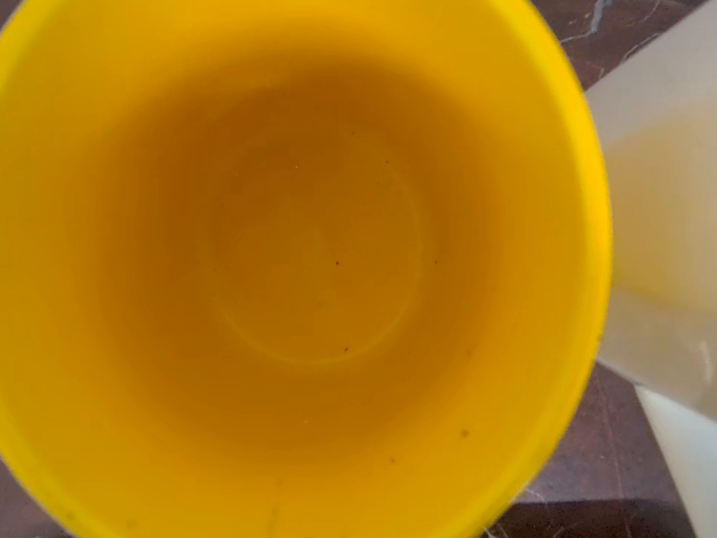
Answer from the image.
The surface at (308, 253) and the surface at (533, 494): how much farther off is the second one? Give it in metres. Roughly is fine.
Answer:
About 0.04 metres.
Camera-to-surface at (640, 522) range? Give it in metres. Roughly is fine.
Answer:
About 0.18 metres.
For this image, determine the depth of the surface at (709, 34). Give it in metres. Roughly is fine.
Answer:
About 0.07 metres.
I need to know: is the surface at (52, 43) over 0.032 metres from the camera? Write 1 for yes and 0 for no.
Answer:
1
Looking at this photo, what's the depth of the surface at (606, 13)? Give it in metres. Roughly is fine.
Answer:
About 0.17 metres.
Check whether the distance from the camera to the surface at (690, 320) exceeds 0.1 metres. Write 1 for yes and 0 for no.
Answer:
0
